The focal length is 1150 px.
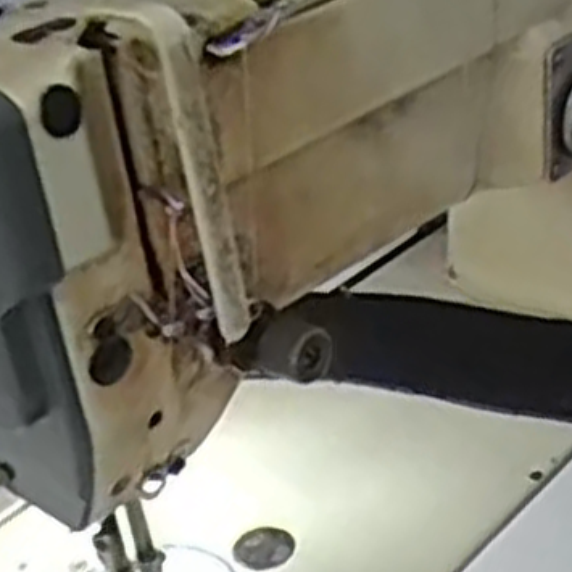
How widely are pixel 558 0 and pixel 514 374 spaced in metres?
0.18

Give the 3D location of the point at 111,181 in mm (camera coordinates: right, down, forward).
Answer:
(-49, -29, 334)

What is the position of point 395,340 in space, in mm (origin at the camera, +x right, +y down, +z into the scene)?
(56, 28, 587)

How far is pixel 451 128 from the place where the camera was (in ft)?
1.46

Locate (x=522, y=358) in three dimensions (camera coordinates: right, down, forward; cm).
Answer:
(11.6, 3.5, 55.7)

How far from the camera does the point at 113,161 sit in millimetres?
333

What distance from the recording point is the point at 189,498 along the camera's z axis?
0.50 meters

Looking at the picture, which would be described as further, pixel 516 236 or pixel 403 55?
pixel 516 236

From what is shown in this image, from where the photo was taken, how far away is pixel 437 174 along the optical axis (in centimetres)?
44.9

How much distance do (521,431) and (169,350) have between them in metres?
0.21

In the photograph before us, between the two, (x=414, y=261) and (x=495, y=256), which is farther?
(x=414, y=261)

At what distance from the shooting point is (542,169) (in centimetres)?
47.3

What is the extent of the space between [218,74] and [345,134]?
7.2 centimetres

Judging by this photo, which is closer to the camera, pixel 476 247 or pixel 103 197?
pixel 103 197

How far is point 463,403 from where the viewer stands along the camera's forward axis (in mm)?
538

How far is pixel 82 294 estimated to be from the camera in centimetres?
33.6

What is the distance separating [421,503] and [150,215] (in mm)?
203

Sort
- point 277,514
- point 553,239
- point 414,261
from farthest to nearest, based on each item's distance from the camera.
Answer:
point 414,261
point 553,239
point 277,514

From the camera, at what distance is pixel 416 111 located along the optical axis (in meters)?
0.42

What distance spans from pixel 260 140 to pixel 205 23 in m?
0.04

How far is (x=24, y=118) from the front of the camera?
299mm

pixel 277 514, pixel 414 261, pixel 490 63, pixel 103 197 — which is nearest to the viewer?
pixel 103 197
